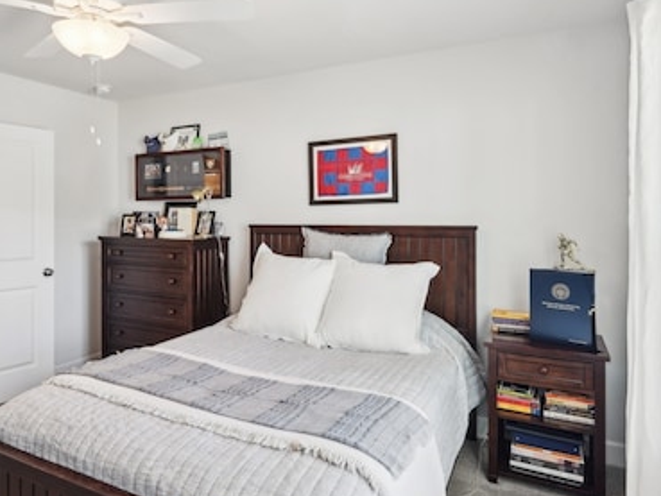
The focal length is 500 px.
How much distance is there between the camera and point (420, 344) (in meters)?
2.62

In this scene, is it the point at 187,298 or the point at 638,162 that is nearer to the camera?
the point at 638,162

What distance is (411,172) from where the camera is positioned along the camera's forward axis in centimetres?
325

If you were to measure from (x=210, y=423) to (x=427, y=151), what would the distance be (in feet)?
7.16

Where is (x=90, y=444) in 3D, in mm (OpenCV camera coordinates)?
(-792, 644, 1605)

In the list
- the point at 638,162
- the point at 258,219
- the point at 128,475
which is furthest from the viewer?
the point at 258,219

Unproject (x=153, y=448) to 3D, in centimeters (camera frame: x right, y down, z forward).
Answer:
(-56, 62, 155)

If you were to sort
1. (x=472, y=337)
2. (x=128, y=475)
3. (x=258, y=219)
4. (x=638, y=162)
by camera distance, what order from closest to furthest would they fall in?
(x=128, y=475) → (x=638, y=162) → (x=472, y=337) → (x=258, y=219)

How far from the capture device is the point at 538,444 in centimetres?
264

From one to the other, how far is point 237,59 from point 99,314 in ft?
8.22

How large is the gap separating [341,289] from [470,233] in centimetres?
86

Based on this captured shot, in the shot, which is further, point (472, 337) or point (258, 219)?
point (258, 219)

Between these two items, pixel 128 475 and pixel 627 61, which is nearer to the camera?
pixel 128 475

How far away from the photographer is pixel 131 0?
7.05 ft

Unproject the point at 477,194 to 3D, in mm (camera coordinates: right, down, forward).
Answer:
(857, -331, 3105)

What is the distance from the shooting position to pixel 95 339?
4218 millimetres

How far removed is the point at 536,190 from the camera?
9.81ft

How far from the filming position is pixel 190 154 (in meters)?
3.88

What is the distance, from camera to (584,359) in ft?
8.18

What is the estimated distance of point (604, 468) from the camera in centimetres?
248

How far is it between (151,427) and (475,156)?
7.71 ft

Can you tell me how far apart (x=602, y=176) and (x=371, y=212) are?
4.24 ft

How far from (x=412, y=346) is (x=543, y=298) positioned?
2.28 ft
